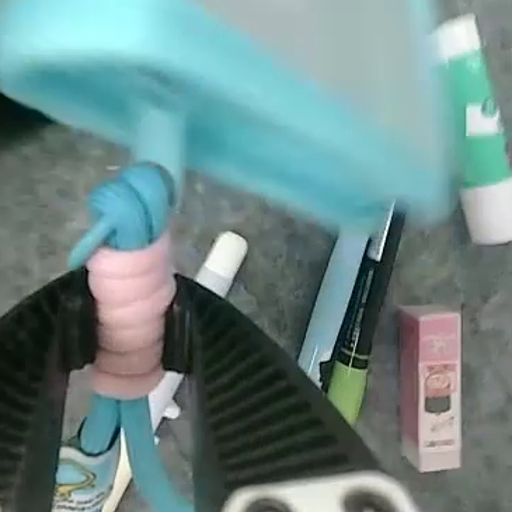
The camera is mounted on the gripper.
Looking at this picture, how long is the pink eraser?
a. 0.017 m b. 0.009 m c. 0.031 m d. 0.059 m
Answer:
d
